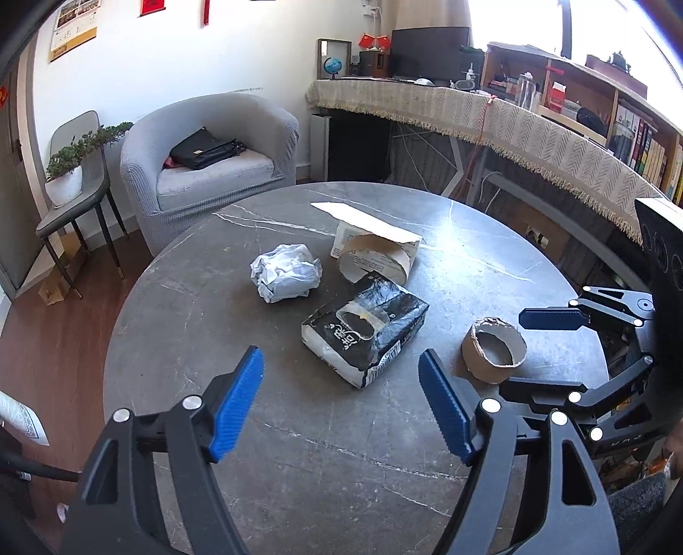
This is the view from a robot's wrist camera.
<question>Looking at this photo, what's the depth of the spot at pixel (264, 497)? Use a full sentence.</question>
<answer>The image puts the spot at pixel (264, 497) at a depth of 3.9 inches.</answer>
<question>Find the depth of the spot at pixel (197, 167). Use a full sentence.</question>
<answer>The spot at pixel (197, 167) has a depth from the camera of 35.0 inches.</answer>
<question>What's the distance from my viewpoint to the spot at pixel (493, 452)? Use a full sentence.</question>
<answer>From the viewpoint of this photo, the spot at pixel (493, 452) is 2.0 inches away.</answer>
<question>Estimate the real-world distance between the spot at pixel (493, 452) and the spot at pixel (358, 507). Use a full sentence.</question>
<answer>The straight-line distance between the spot at pixel (493, 452) and the spot at pixel (358, 507) is 3.6 inches.</answer>
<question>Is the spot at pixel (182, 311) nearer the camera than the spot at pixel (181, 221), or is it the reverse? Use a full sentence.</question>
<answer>Looking at the spot at pixel (182, 311) and the spot at pixel (181, 221), what sits nearer the lens is the spot at pixel (182, 311).</answer>
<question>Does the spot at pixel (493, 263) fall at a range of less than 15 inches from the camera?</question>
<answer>Yes</answer>
